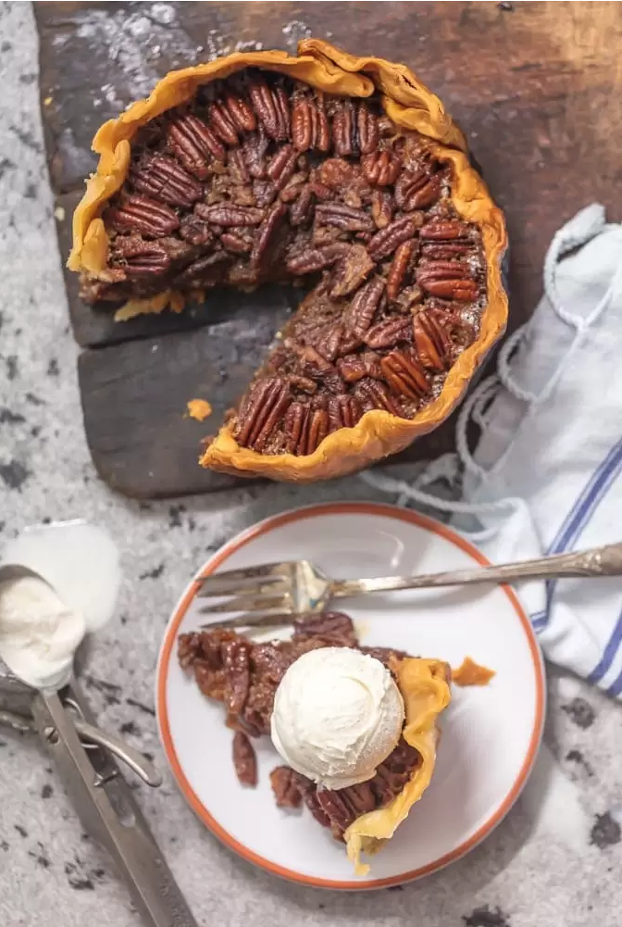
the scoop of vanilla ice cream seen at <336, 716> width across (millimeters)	64
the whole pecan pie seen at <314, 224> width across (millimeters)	222
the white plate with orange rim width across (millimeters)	205
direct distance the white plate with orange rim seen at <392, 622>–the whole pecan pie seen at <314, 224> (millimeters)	217
